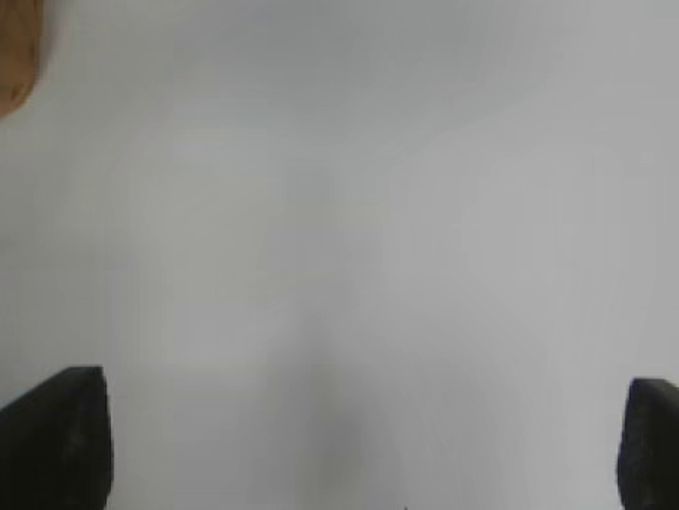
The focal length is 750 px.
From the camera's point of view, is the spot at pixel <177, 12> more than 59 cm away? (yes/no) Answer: no
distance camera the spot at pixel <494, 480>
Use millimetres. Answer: 296 mm
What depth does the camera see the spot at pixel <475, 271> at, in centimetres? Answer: 32.1 cm
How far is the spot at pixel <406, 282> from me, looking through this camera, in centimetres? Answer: 32.3 cm
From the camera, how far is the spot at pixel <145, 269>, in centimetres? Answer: 33.5 cm
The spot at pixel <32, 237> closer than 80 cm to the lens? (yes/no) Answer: yes
